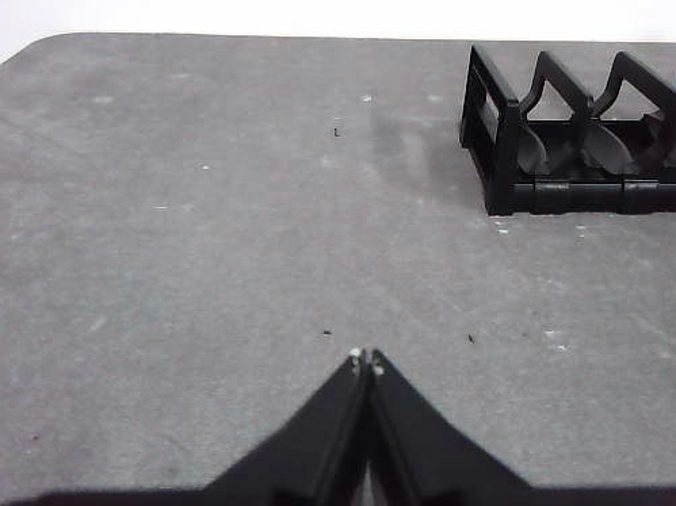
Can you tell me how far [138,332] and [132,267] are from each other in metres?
0.06

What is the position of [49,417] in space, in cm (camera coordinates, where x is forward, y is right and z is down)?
(27.1, -12.3, 7.0)

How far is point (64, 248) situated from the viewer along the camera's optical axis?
1.228 feet

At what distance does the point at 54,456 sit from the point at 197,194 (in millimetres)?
212

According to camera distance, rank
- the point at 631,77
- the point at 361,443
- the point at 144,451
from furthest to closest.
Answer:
the point at 631,77, the point at 144,451, the point at 361,443

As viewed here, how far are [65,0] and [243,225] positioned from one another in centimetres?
49.6

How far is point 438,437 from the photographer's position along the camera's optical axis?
0.301 ft

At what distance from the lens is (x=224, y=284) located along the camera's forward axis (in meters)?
0.35

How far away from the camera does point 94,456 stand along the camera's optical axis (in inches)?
10.03

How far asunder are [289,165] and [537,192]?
18.1cm

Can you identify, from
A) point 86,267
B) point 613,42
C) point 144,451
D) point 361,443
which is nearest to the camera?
point 361,443

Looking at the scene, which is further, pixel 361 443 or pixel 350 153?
pixel 350 153

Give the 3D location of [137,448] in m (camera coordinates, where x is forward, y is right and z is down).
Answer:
(0.258, -0.082, 0.080)

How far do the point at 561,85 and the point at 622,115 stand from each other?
0.496 ft

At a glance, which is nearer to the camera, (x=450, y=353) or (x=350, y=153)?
(x=450, y=353)

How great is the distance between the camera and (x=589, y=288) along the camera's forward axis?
13.49 inches

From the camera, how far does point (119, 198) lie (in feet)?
1.38

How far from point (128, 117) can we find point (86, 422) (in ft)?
1.10

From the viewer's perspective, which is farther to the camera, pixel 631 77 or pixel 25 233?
pixel 631 77

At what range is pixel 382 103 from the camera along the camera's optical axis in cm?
56.9

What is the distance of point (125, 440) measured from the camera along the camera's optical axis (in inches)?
10.27

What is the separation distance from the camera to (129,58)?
66.5 cm

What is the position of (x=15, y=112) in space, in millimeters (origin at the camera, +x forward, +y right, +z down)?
(539, -274, -120)
